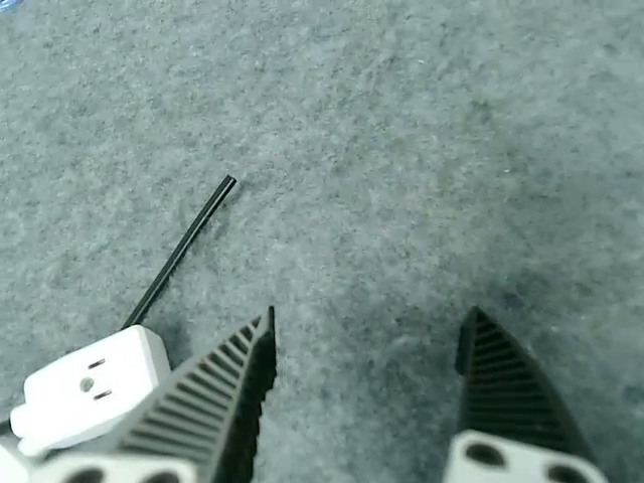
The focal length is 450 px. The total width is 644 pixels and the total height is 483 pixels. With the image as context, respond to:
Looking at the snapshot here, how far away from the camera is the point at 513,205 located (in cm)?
17.5

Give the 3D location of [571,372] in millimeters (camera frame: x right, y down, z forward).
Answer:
(82, 42, 148)

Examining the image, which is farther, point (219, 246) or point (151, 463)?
point (219, 246)

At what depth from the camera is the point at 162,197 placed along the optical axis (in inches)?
8.72

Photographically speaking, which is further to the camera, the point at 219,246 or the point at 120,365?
the point at 219,246

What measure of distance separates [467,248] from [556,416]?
0.095 m

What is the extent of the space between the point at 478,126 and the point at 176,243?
0.143 meters

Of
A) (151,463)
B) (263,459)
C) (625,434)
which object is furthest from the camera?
(263,459)

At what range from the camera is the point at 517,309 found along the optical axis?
0.160 m

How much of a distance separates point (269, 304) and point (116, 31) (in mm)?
213

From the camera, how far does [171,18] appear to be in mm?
275

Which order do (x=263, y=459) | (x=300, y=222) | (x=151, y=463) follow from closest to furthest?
(x=151, y=463) → (x=263, y=459) → (x=300, y=222)

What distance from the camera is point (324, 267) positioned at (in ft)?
0.608

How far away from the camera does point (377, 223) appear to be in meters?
0.187

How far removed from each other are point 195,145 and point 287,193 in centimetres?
6.1

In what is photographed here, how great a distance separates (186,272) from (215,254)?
0.015 metres

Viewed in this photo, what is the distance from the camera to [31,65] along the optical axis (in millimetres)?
291

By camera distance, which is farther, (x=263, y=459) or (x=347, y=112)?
(x=347, y=112)

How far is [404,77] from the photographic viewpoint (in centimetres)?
21.3

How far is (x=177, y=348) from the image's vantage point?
18.8 centimetres

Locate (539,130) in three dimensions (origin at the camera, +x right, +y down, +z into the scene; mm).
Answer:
(89, -46, 185)

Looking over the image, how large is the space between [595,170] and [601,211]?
0.017m

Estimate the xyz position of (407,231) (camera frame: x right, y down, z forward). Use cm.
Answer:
(3.5, -0.4, 18.2)
